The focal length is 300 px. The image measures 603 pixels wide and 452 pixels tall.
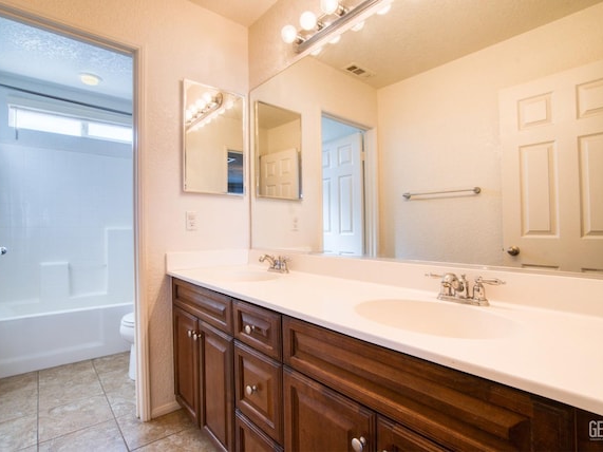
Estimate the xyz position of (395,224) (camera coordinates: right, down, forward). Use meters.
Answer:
(0.40, -0.01, 1.28)

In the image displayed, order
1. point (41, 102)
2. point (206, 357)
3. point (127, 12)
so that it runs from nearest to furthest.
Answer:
point (206, 357), point (127, 12), point (41, 102)

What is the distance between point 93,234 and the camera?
2.95m

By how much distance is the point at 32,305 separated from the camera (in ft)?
8.70

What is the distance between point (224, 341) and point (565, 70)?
1.45 m

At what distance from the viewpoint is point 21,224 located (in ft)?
8.58

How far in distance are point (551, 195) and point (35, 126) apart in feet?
12.2

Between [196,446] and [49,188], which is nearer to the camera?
[196,446]

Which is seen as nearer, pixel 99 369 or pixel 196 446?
pixel 196 446

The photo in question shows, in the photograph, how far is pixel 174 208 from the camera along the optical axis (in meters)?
1.72

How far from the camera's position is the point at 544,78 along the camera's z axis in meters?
0.91

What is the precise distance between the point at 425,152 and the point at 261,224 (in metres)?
1.14

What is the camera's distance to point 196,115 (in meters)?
1.81

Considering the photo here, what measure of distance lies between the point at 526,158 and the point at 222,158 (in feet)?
5.16

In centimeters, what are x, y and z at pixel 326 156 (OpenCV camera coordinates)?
(13, -37, 160)

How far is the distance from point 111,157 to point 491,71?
3318 mm

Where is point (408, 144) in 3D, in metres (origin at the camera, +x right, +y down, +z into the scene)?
(0.44, -0.34, 1.26)

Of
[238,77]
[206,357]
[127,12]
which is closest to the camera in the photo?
[206,357]

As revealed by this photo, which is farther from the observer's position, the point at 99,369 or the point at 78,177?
the point at 78,177

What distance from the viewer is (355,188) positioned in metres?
1.45

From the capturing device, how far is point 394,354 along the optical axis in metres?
0.65

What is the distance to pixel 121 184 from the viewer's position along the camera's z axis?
3.10 m

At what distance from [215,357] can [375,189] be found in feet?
3.32
